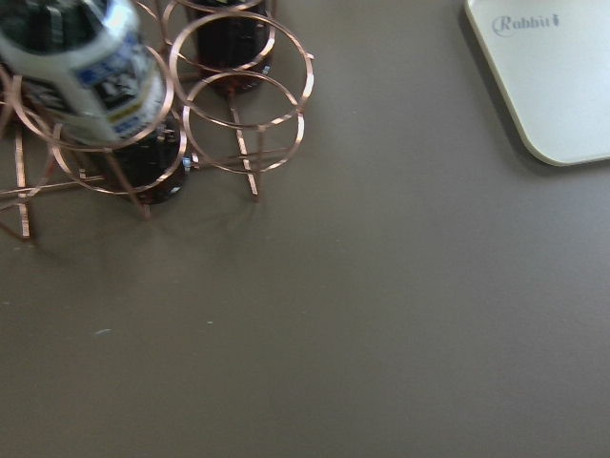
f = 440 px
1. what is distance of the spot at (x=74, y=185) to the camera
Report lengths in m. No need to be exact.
Looks like 0.35 m.
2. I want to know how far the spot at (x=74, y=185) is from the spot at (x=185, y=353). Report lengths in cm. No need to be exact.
My estimate is 16 cm.
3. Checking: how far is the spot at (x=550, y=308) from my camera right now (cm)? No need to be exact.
Looks like 38 cm.
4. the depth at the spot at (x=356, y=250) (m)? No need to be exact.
0.37 m or so.
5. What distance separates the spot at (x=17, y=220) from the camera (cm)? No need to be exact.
Depth: 34 cm.
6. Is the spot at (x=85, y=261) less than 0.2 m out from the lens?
no
